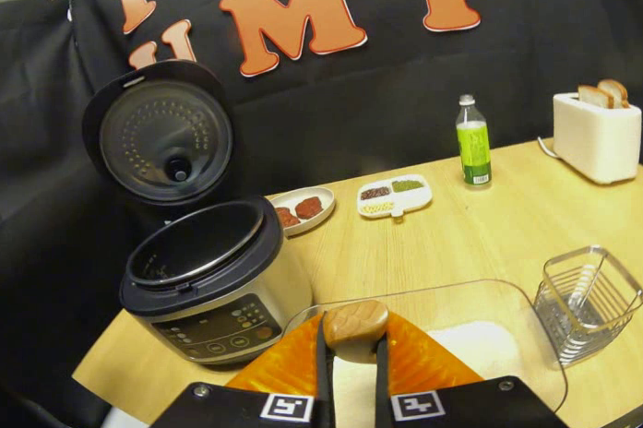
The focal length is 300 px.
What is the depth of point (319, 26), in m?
0.682
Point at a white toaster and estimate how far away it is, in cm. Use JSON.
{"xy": [598, 132], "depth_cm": 37.9}
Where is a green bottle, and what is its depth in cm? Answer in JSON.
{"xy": [473, 141], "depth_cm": 52.7}
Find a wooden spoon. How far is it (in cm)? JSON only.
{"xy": [356, 321], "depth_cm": 11.4}
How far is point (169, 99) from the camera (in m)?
0.329
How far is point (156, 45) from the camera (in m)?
0.721
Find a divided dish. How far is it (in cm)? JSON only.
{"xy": [393, 195], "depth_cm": 63.2}
